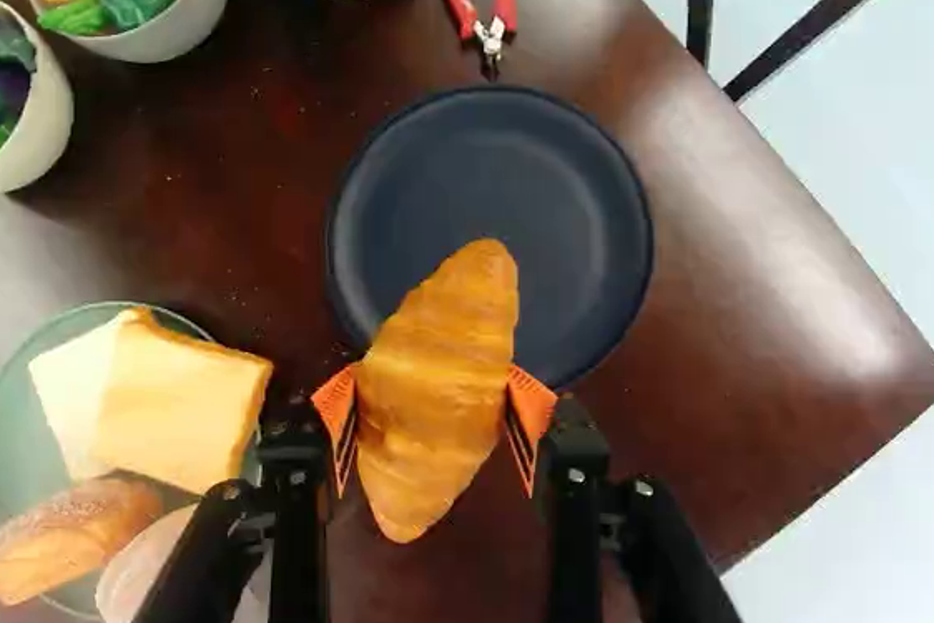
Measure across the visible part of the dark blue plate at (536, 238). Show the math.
True size: about 25.5 cm
Endpoints: (337, 195), (652, 263)
Apparent size = sqrt((652 - 337)^2 + (263 - 195)^2) = 322 px
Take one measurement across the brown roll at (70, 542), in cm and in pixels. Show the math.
True size: about 6.2 cm
Endpoints: (47, 501), (89, 574)
Apparent size = sqrt((89 - 47)^2 + (574 - 501)^2) = 84 px
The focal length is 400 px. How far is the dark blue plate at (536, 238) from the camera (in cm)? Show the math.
Distance = focal length * true size / apparent size = 400 * 25.5 / 322 = 31.7 cm
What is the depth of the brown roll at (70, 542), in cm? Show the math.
Distance = focal length * true size / apparent size = 400 * 6.2 / 84 = 29.5 cm
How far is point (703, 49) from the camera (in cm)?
54.3
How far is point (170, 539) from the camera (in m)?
0.277
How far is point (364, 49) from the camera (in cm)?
34.6
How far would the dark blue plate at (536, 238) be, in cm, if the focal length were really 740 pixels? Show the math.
Distance = focal length * true size / apparent size = 740 * 25.5 / 322 = 58.6 cm
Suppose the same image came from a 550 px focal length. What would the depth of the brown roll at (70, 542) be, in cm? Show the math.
Distance = focal length * true size / apparent size = 550 * 6.2 / 84 = 40.6 cm
